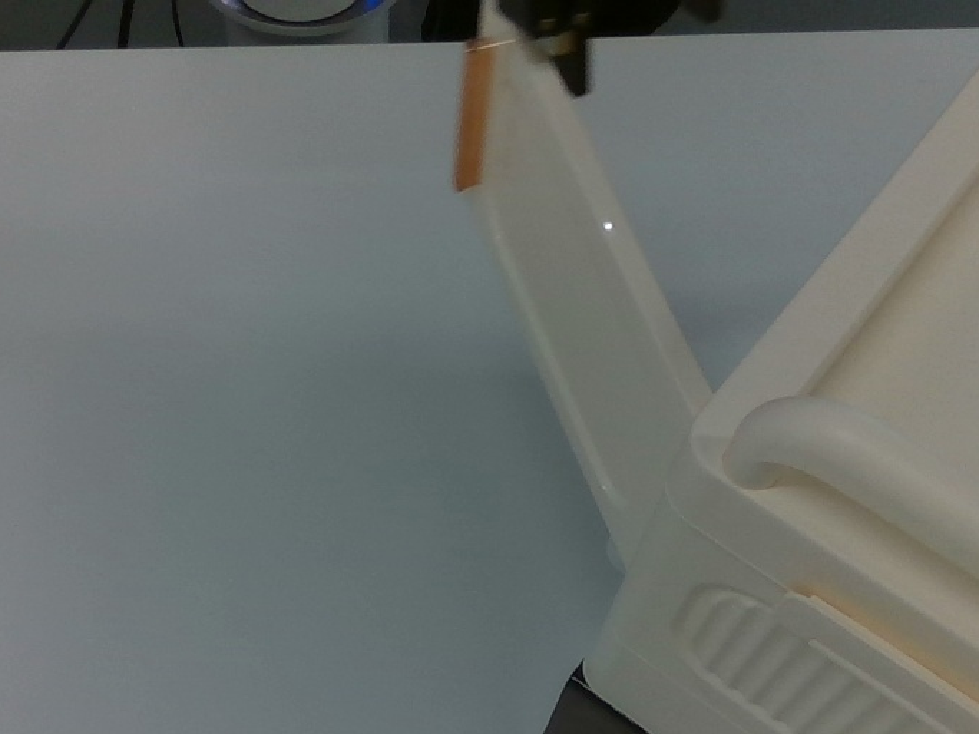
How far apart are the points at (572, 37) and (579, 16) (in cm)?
1.6
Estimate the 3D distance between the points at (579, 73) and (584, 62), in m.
0.007
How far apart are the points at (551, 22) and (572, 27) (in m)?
0.021
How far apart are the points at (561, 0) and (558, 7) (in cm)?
0.3
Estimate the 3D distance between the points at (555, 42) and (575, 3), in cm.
2.6
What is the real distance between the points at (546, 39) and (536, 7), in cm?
4.0
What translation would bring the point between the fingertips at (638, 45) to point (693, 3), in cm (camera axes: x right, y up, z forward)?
2.7, 2.2, 0.6
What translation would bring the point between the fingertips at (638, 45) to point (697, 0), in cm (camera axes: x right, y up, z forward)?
2.8, 2.2, 0.2
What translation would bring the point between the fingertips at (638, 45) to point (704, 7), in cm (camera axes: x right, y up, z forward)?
3.1, 1.8, 0.1
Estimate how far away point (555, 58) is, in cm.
57.6
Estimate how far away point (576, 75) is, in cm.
58.2
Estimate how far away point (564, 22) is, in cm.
55.7
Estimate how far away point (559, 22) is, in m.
0.555
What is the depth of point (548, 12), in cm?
54.0
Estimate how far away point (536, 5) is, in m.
0.534
